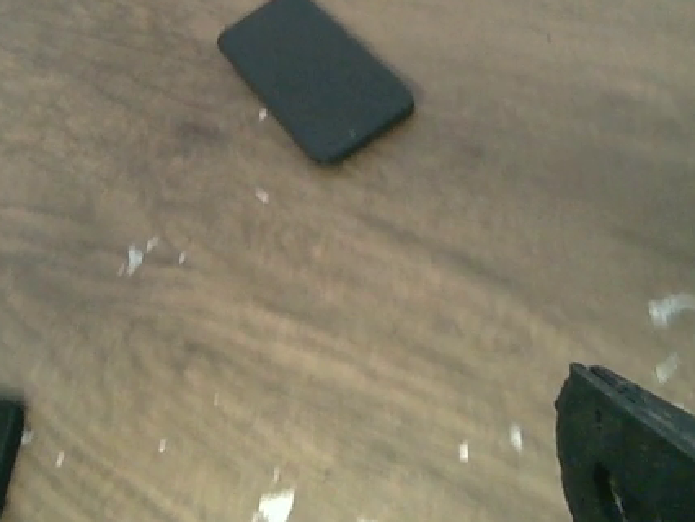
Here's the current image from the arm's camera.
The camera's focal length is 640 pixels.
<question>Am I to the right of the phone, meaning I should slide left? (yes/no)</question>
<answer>no</answer>
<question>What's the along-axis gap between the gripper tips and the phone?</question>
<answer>0.32 m</answer>
